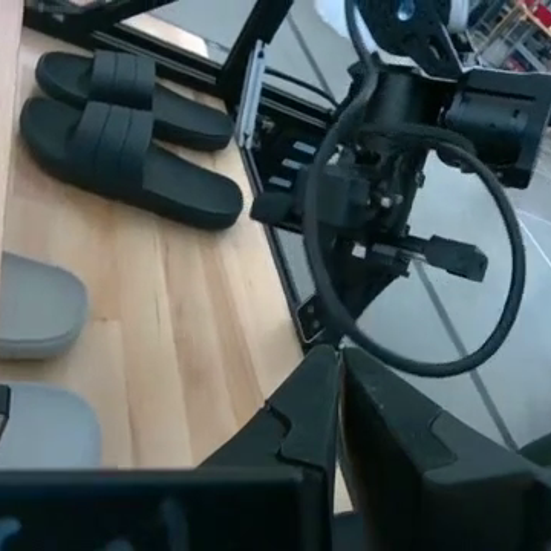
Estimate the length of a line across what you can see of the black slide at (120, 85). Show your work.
Physical span: about 22.2 cm
Opposite edges: (43, 56), (232, 128)
Span in pixels = sqrt((232 - 43)^2 + (128 - 56)^2) = 202 px
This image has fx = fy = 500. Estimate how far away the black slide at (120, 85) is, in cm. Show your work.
Distance from the camera = focal length * physical span / span in pixels = 500 * 22.2 / 202 = 55.0 cm
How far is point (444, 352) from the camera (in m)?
2.297
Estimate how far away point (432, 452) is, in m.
0.062
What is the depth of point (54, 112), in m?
0.472
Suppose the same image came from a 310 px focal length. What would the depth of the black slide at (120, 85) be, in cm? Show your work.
Distance from the camera = focal length * physical span / span in pixels = 310 * 22.2 / 202 = 34.1 cm
